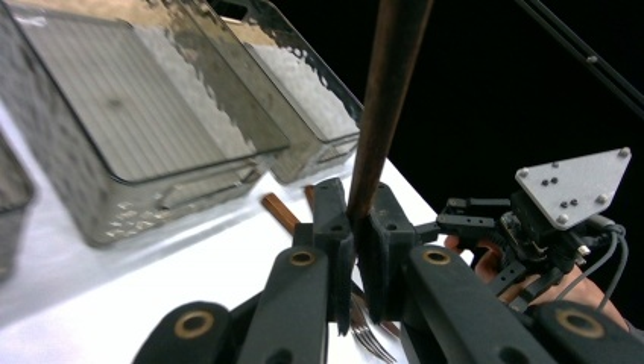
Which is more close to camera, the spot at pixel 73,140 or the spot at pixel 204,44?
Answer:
The spot at pixel 73,140
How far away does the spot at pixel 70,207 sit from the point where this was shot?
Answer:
21.6 cm
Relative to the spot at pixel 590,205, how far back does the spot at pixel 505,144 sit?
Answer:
78.5 cm
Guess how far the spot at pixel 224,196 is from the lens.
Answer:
28.6 cm
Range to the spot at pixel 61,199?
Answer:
22.1 cm
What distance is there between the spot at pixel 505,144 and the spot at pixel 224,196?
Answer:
98.2 cm
